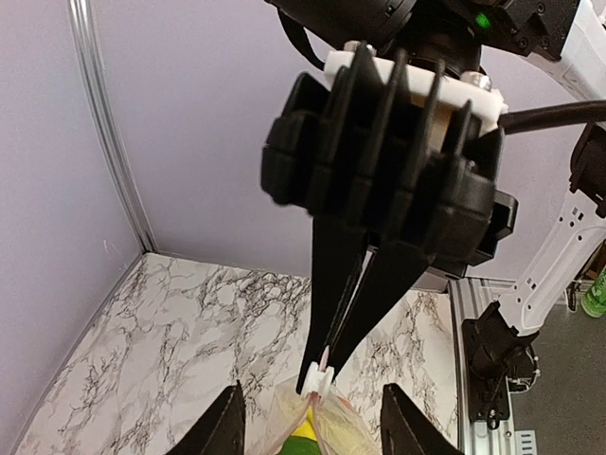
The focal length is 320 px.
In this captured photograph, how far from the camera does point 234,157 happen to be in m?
0.566

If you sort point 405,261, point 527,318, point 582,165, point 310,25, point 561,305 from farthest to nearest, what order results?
1. point 561,305
2. point 527,318
3. point 582,165
4. point 310,25
5. point 405,261

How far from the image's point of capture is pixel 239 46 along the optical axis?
439mm

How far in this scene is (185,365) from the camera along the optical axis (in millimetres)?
489

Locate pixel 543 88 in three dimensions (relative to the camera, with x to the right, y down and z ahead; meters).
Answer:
(0.366, -0.226, 0.370)

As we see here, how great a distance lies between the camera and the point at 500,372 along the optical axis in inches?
15.73

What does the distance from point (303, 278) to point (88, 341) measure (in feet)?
1.542

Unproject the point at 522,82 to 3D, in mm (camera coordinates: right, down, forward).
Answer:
(326, -230, 377)

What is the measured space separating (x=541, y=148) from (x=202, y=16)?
1.974 ft

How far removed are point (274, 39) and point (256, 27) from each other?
3.4 centimetres

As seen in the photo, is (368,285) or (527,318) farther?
(527,318)

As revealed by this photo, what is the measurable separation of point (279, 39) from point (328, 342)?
0.455 meters

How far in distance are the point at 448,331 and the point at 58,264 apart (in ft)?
2.456

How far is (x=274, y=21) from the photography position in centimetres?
40.5

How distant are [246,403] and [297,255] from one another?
0.330 m

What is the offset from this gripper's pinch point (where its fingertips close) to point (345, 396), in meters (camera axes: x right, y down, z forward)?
(0.054, 0.196, 0.352)

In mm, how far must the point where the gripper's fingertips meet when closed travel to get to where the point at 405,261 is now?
56

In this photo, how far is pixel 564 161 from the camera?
1.421ft

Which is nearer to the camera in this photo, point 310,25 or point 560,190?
point 310,25

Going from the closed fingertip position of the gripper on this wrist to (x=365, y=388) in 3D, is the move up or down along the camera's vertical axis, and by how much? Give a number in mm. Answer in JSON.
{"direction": "down", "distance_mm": 187}

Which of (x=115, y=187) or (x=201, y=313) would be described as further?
(x=115, y=187)

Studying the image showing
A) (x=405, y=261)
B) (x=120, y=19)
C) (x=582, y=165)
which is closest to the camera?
(x=405, y=261)

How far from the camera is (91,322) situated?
551 mm

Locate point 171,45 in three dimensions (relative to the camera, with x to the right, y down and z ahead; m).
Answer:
(-0.234, -0.321, 0.449)

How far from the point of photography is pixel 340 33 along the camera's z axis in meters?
0.130

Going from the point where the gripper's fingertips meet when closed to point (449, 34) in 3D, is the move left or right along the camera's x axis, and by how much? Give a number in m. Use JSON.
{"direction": "right", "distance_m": 0.068}

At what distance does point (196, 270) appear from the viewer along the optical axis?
2.205ft
